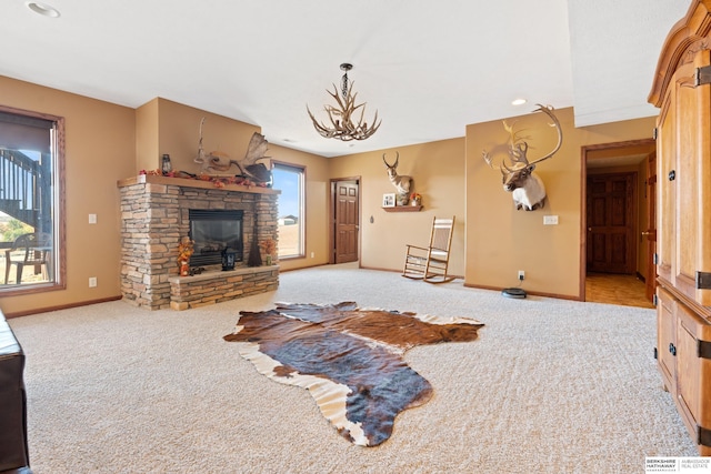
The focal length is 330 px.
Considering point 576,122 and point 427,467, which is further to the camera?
point 576,122

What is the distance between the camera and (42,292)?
3.82 meters

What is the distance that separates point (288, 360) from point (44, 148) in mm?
3903

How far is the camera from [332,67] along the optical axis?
10.9 feet

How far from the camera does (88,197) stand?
4.09 metres

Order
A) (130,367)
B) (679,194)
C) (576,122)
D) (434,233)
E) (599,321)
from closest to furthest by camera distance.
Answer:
1. (679,194)
2. (130,367)
3. (599,321)
4. (576,122)
5. (434,233)

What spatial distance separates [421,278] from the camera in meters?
5.96

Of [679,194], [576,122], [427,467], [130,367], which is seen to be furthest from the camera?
[576,122]

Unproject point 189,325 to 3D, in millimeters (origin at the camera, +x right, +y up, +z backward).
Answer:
(-1664, -891, -3324)

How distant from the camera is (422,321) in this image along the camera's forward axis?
3.46m

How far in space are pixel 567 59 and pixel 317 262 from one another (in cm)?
580

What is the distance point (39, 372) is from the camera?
227 centimetres

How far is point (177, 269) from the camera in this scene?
4.12 meters

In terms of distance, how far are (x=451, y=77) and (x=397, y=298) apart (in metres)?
2.78

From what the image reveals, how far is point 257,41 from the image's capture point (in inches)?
113

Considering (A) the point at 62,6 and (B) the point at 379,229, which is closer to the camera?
(A) the point at 62,6

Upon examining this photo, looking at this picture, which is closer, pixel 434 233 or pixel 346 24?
pixel 346 24

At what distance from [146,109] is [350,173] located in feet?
13.5

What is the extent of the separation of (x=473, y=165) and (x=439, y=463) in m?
4.54

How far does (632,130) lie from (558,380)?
3620 mm

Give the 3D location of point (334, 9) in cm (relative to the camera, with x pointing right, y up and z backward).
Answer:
(-15, 166, -242)

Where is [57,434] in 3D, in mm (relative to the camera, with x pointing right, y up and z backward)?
(-1455, -965, -1618)

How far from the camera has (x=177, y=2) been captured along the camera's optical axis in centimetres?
237
